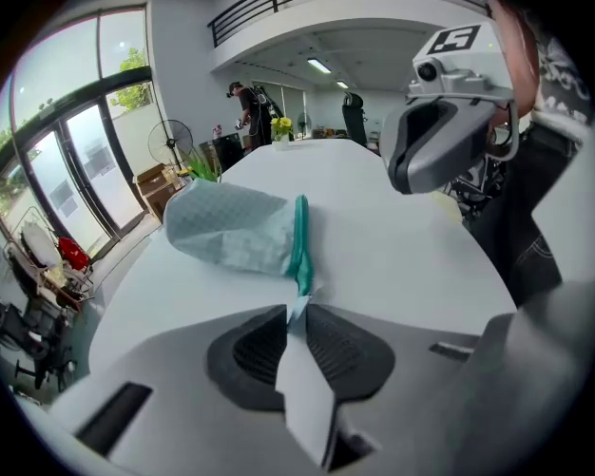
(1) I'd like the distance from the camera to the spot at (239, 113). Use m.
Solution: 2.588 m
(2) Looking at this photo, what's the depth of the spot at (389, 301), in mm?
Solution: 114 mm
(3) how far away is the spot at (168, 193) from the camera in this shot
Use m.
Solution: 1.655 m
